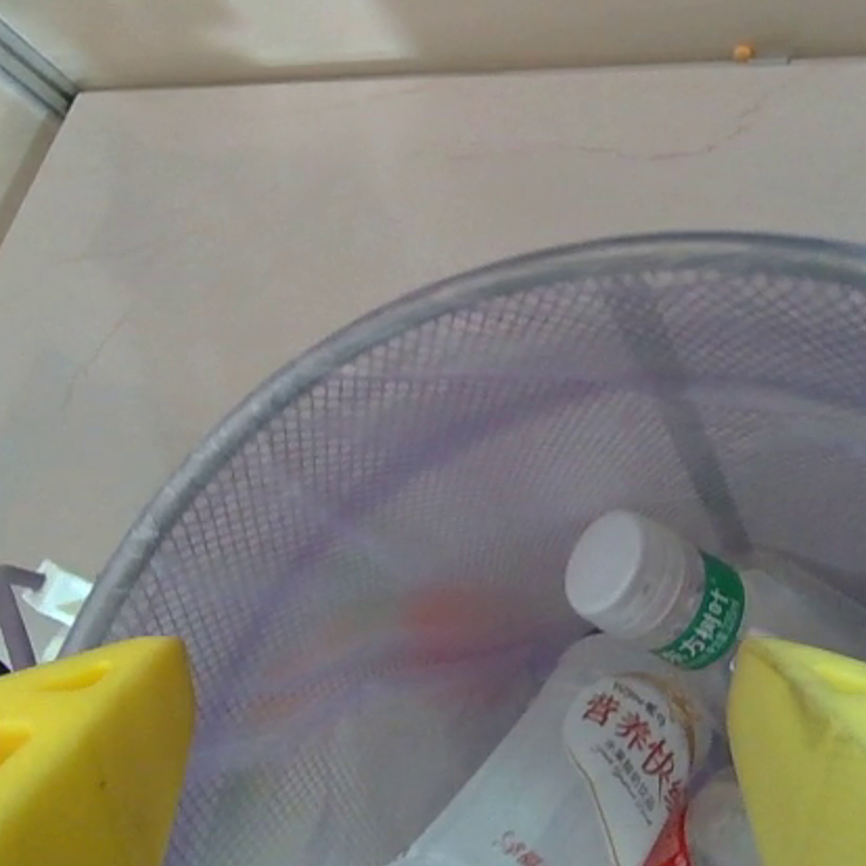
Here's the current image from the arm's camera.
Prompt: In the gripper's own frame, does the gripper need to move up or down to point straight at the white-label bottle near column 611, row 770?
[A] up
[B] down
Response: [B] down

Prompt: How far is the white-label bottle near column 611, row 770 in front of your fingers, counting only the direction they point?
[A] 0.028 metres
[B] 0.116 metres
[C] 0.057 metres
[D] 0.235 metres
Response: [B] 0.116 metres

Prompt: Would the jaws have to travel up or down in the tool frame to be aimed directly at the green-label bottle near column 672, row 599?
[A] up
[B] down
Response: [B] down

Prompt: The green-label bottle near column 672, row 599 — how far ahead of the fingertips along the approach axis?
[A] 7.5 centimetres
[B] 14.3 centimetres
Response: [B] 14.3 centimetres

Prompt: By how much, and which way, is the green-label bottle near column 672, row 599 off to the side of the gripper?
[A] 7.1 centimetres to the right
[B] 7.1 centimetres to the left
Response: [A] 7.1 centimetres to the right

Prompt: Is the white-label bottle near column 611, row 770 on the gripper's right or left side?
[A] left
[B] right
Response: [B] right

